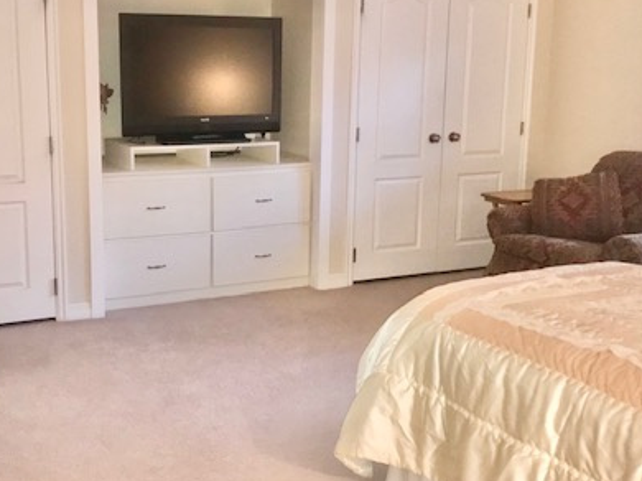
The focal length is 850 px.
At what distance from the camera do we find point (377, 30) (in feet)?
17.1

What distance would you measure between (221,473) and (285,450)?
0.96ft

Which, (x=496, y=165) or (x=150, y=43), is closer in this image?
(x=150, y=43)

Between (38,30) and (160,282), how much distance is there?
5.14 ft

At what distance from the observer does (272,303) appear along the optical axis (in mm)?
5029

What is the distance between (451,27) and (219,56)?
4.92 feet

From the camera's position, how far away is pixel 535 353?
226cm

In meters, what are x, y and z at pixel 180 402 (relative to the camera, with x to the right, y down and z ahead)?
(-0.59, 0.68, 3.55)

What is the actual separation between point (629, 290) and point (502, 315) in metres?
0.49

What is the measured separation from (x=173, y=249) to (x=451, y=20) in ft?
7.45

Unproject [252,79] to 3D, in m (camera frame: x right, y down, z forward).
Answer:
(-0.42, -0.98, 5.20)

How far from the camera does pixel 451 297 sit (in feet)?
8.89

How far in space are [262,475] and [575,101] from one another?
12.4ft

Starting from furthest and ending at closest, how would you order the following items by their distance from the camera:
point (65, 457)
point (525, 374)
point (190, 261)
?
point (190, 261), point (65, 457), point (525, 374)

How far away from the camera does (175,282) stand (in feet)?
16.3

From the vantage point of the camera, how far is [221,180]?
499 centimetres

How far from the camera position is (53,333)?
4.38 metres

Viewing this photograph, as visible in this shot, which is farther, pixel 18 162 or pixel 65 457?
pixel 18 162

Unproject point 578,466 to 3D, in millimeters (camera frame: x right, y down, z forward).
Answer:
(585, 517, 2021)

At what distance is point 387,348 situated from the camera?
267cm

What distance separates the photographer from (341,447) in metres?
2.64

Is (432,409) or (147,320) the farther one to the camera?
(147,320)

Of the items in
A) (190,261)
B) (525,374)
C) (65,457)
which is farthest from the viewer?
(190,261)
